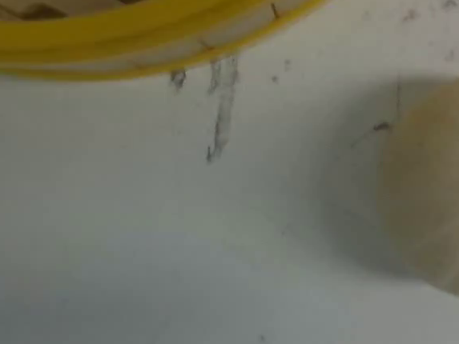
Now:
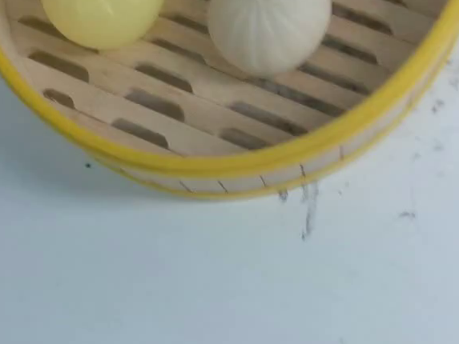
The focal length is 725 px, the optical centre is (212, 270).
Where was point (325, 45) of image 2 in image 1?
out of view
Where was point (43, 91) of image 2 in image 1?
out of view
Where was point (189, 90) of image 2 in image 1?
out of view
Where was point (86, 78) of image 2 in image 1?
out of view
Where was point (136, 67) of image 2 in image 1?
out of view
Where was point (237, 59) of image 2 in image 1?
out of view
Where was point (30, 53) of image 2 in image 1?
out of view
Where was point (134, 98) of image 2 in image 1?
out of view
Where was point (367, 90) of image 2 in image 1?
out of view
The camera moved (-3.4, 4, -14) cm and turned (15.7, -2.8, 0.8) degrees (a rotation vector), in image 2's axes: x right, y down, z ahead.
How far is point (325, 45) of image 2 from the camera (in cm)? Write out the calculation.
In image 1: out of view, so can't triangulate
Estimated depth ≈ 32.6 cm
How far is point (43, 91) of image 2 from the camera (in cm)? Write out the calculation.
In image 1: out of view, so can't triangulate
Estimated depth ≈ 33.8 cm
